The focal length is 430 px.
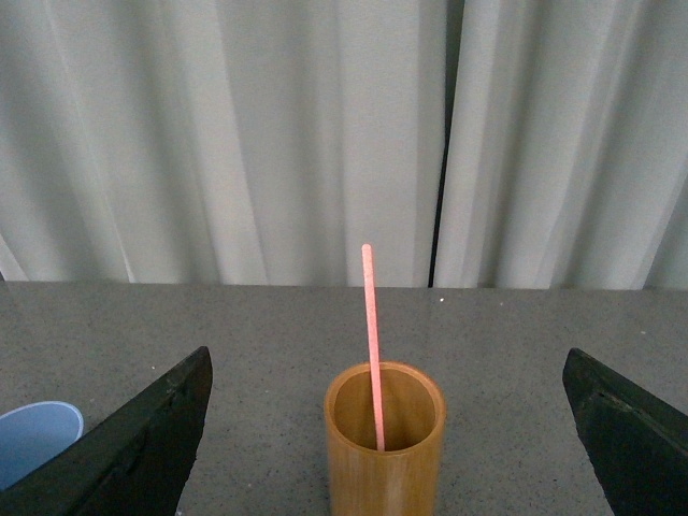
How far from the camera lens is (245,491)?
0.369 metres

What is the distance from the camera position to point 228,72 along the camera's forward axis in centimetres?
48.1

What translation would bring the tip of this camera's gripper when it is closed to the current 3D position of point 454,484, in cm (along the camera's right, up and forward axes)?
(8.7, -17.0, 27.0)

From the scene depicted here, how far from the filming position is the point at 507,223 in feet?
2.030

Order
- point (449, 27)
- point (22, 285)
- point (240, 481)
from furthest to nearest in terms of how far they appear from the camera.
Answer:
point (22, 285)
point (449, 27)
point (240, 481)

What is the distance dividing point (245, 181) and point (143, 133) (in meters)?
0.144

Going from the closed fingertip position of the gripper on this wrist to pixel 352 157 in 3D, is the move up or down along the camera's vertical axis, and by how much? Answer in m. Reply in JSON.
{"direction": "up", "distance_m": 0.157}

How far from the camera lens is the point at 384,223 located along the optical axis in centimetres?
58.8

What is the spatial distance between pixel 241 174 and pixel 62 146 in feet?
0.902

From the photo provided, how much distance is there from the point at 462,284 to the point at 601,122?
274mm

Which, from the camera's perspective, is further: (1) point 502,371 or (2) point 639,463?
(1) point 502,371

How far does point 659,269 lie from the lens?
626 mm

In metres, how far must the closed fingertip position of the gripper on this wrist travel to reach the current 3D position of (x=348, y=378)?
0.212

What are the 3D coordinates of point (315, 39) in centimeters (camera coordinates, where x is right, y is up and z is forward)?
(-3.4, 26.1, 49.5)

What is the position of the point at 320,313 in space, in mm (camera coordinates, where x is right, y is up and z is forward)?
(-33, -68, 587)

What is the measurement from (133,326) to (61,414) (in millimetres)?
268

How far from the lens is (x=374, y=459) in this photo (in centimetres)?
25.5

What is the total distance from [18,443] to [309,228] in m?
0.406

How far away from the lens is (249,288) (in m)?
0.644

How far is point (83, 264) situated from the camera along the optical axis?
2.312ft

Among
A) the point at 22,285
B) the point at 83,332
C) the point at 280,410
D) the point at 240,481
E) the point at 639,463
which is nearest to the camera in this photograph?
the point at 639,463

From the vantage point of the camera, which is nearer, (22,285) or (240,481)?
(240,481)

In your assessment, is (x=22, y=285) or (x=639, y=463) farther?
(x=22, y=285)

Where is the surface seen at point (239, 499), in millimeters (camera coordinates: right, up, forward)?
(-90, -202, 364)

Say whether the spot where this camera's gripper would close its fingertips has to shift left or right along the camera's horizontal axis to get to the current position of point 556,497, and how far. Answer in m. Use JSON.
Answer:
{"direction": "right", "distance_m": 0.171}

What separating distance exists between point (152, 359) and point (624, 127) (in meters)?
0.660

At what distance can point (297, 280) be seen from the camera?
658mm
